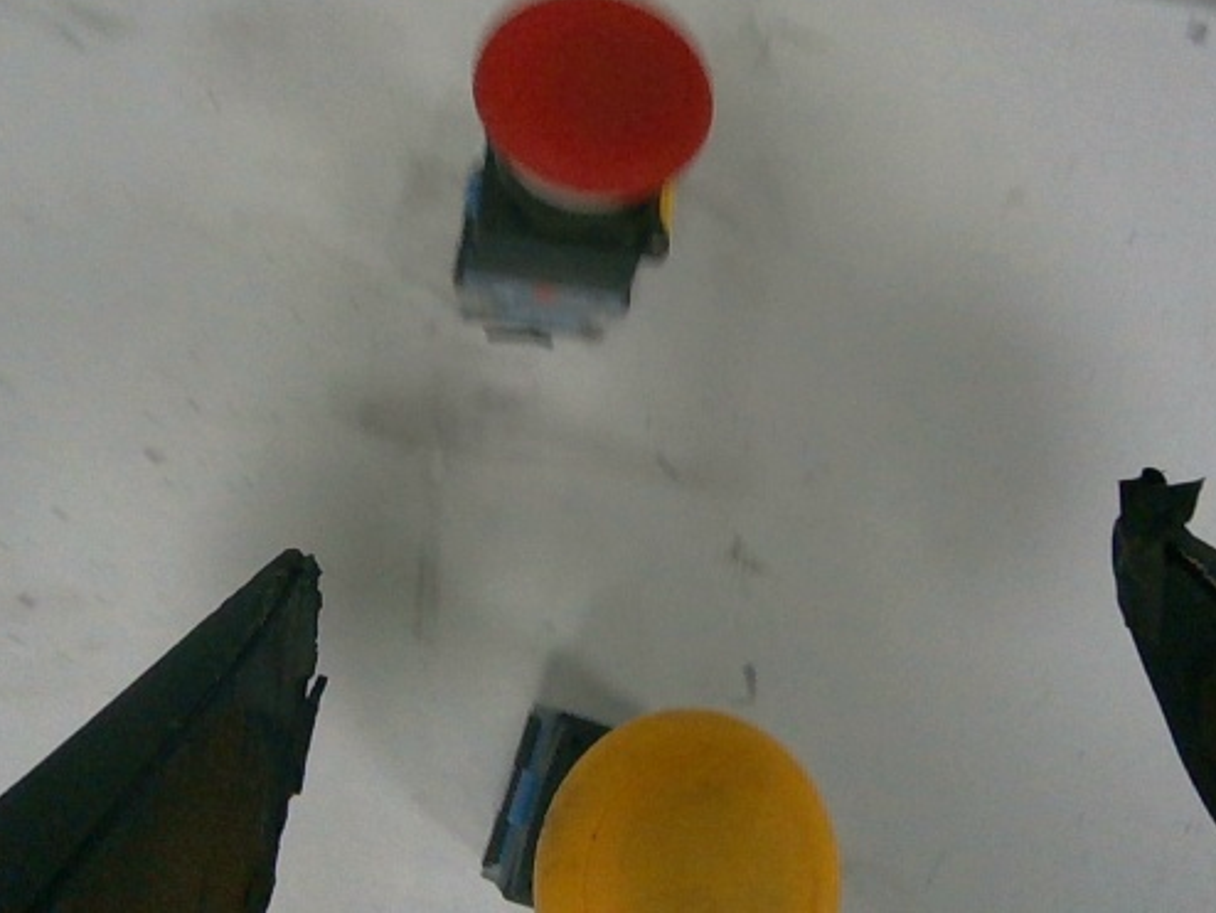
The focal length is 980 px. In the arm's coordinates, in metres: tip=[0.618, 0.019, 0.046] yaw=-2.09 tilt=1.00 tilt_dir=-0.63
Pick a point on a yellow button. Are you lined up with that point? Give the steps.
Yellow button: pixel (675, 815)
Where the gripper would land if lowered straight down: (548, 679)
Offset right in the image ≈ 0.007 m
Offset up in the image ≈ -0.025 m
Image right, in the arm's axes = (cos(yaw), sin(yaw)) = (cos(-2.09), sin(-2.09)) = (-0.496, -0.868)
Image up, in the arm's axes = (-sin(yaw), cos(yaw)) = (0.868, -0.496)
Move = offset right * image right + offset up * image up = 0.007 * (-0.496, -0.868) + (-0.025) * (0.868, -0.496) = (-0.025, 0.006) m
New position = tip + move = (0.618, 0.019) + (-0.025, 0.006) = (0.593, 0.025) m
Length of the move = sqrt((-0.025)^2 + 0.006^2) = 0.026 m
Lined up (within 0.02 m)? 0.026 >= 0.02, so no
